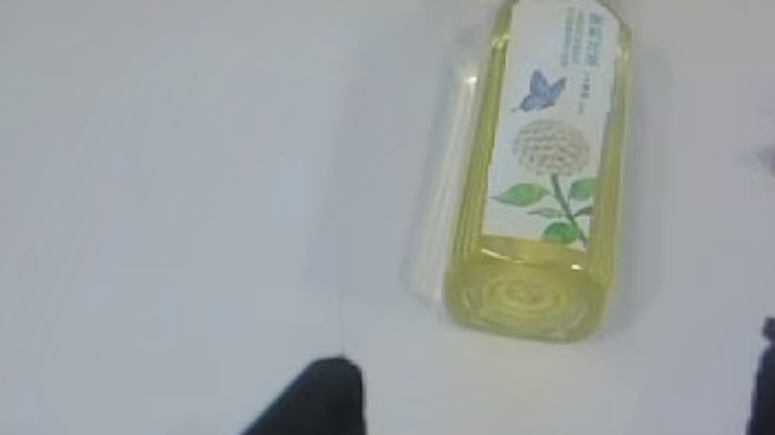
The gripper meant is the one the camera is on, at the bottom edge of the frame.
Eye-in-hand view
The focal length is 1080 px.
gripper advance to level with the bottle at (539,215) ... 24 cm
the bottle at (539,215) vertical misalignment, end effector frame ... down by 8 cm
